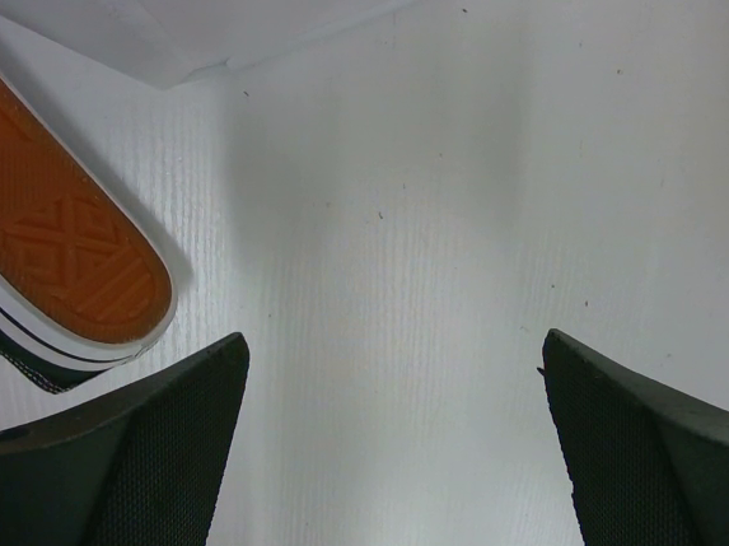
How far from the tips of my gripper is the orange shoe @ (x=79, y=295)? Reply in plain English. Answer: The distance from the fingertips to the orange shoe @ (x=79, y=295) is 13 cm.
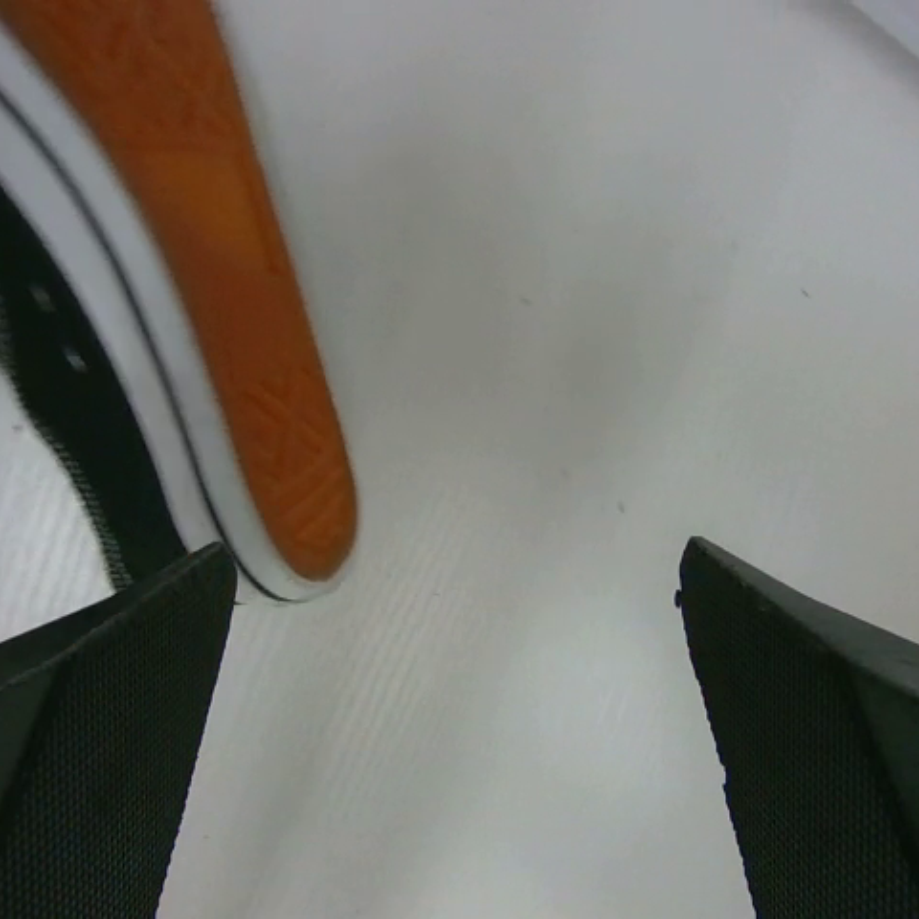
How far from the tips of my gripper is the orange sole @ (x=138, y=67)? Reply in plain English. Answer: The distance from the fingertips to the orange sole @ (x=138, y=67) is 14 cm.
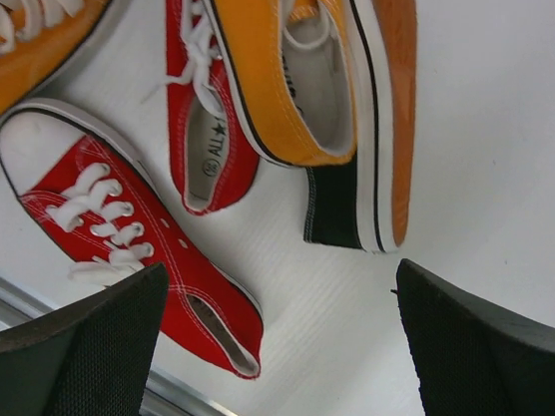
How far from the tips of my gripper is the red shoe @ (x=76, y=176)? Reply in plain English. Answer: The distance from the fingertips to the red shoe @ (x=76, y=176) is 19 cm.
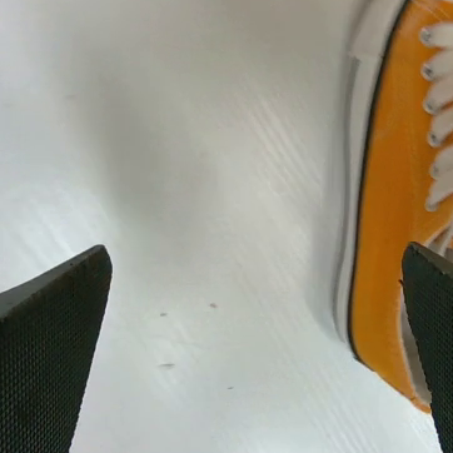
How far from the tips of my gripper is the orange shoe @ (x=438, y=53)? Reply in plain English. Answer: The distance from the fingertips to the orange shoe @ (x=438, y=53) is 16 cm.
